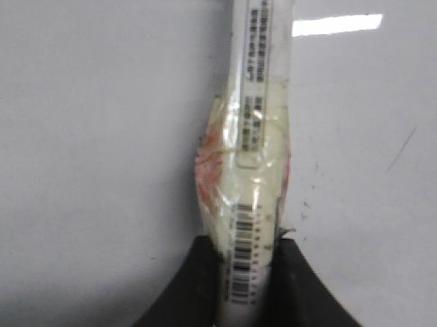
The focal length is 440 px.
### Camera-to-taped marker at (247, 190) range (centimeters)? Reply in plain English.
9.8 cm from the camera.

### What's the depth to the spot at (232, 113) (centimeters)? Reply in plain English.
It's about 9.9 cm away.

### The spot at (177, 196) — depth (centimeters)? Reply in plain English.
14.3 cm from the camera.

